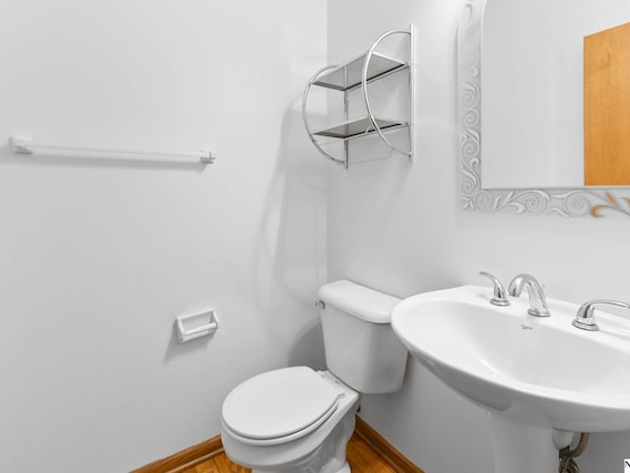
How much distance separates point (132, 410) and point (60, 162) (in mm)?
945

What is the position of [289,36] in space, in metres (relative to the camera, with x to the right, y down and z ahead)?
(-0.12, -0.95, 1.50)

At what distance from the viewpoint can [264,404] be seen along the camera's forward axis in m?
1.13

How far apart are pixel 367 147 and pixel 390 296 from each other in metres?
0.65

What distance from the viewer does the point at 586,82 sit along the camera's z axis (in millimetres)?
749

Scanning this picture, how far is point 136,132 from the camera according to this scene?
3.93 ft

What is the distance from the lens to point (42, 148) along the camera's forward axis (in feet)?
3.42

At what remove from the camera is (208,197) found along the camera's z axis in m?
1.35

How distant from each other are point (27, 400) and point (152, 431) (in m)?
0.44

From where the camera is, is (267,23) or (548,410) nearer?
(548,410)

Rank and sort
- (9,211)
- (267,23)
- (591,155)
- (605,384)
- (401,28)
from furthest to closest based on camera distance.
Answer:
(267,23) > (401,28) > (9,211) > (591,155) > (605,384)

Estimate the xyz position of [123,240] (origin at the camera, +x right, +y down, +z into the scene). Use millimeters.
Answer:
(-708, 16, 1193)

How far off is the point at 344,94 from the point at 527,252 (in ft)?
3.51

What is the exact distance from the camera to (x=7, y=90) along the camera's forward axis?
1.00 meters

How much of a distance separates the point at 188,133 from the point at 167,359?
0.92 meters

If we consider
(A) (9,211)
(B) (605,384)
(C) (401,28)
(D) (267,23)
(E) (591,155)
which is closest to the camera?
(B) (605,384)

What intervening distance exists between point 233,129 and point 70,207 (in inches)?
26.3

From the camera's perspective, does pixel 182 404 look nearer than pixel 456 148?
No

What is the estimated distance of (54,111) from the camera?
1.07m

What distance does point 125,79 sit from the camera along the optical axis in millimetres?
1168

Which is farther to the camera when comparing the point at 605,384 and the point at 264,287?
the point at 264,287

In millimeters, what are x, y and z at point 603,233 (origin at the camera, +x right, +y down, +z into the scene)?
(690, -8, 738)

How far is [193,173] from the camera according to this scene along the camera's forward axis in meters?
1.31
